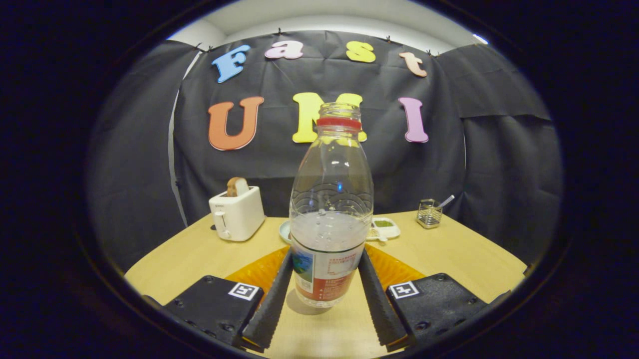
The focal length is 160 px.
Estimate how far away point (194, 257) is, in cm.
31.8
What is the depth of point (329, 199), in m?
0.10
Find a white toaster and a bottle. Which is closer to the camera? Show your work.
White toaster: at (238, 211), depth ≈ 42.8 cm
Bottle: at (331, 195), depth ≈ 9.6 cm
Depths: 9.6 < 42.8
Closer to the camera: bottle
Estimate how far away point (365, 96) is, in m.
0.70
